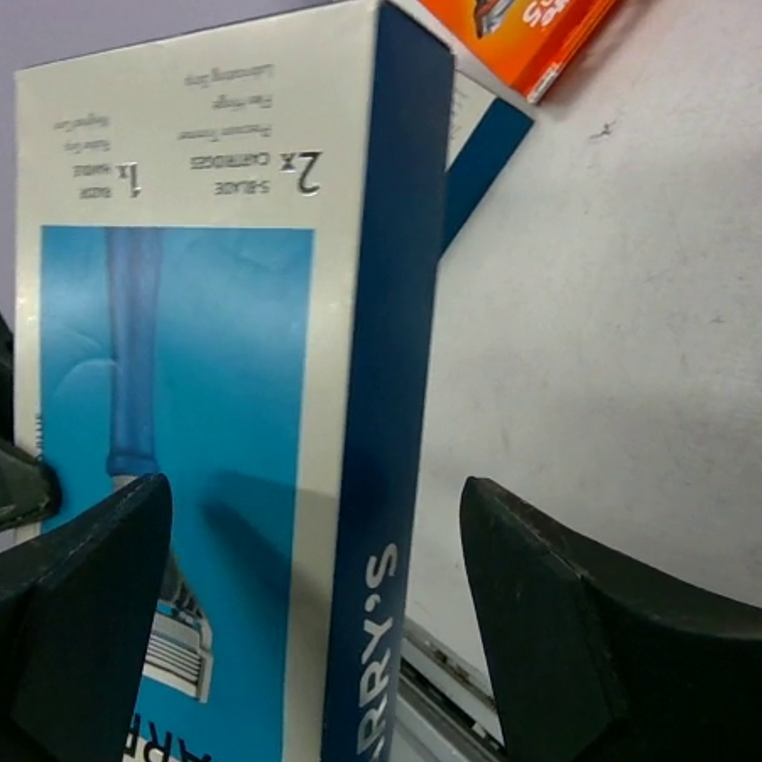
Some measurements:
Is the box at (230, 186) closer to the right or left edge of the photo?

left

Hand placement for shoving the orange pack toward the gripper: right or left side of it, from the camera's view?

right

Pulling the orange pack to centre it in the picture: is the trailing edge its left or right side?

right

